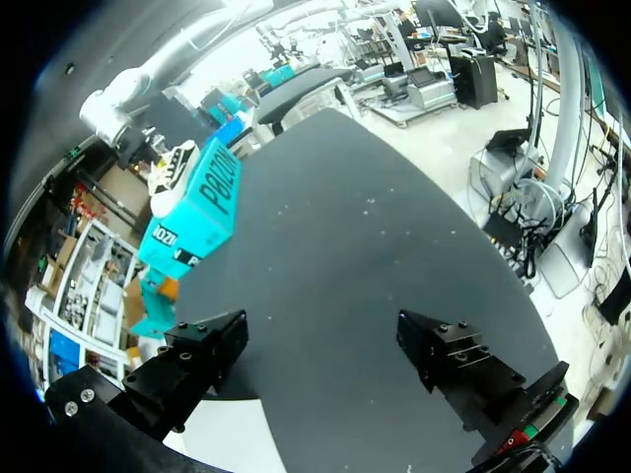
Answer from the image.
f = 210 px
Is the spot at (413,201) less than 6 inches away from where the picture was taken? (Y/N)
N
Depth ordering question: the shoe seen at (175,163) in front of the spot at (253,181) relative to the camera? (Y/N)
Y
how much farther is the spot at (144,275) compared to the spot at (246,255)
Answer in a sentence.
The spot at (144,275) is more remote from the camera than the spot at (246,255) by 28.8 inches.
